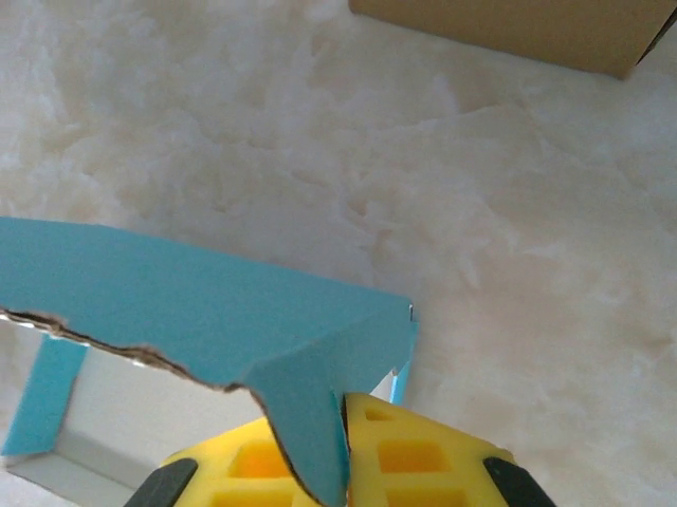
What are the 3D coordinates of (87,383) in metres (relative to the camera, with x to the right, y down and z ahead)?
(-0.165, 0.083, 0.271)

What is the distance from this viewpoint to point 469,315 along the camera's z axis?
0.685 ft

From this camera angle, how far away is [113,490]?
0.836 feet

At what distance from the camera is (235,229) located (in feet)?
0.821

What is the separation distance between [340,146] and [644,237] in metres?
0.157

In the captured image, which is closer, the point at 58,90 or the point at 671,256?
the point at 671,256

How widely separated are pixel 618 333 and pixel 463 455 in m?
0.166

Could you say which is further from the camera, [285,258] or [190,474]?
[285,258]

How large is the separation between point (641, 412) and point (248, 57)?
0.283 metres

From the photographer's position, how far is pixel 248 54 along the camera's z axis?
257mm

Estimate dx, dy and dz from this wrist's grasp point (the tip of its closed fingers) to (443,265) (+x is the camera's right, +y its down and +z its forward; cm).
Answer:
(5.3, -3.1, 12.1)

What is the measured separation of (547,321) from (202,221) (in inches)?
7.90

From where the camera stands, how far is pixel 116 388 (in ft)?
0.867

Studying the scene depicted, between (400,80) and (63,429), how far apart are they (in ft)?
1.004

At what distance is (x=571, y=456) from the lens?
191mm

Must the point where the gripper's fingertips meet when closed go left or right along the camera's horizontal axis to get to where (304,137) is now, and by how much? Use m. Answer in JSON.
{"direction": "left", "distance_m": 0.021}

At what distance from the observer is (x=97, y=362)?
270mm

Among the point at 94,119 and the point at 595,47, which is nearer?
the point at 595,47

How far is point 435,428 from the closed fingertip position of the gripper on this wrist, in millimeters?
27

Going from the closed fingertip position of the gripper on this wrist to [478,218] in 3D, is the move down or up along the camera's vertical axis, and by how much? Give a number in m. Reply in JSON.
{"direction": "up", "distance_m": 0.056}

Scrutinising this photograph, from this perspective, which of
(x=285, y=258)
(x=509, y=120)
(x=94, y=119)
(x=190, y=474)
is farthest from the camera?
(x=94, y=119)

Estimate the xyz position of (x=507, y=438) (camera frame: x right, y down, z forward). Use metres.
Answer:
(0.081, 0.087, 0.199)

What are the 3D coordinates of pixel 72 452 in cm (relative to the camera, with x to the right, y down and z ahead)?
(-17.5, 12.8, 27.0)

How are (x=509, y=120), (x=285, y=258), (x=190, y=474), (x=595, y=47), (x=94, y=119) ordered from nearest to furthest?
(x=190, y=474), (x=595, y=47), (x=509, y=120), (x=285, y=258), (x=94, y=119)

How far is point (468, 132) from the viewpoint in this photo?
0.708 ft

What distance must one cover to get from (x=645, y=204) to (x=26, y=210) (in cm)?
38.6

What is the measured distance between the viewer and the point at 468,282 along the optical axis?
0.210 meters
